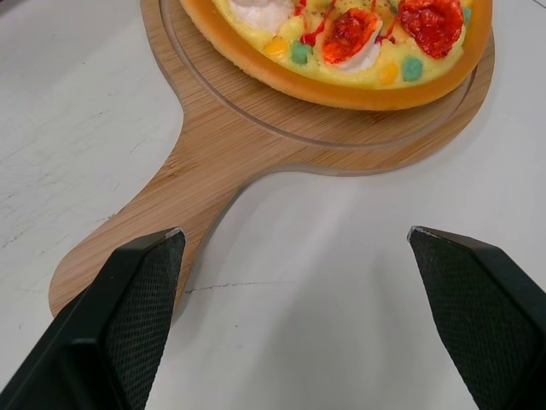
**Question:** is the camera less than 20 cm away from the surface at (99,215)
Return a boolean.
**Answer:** True

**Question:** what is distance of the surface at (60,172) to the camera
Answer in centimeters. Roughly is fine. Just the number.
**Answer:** 14

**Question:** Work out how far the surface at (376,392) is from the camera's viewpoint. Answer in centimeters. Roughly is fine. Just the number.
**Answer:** 13

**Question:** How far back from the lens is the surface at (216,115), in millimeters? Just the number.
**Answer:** 150

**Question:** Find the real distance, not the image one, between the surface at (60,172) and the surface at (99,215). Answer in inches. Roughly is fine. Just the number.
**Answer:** 1

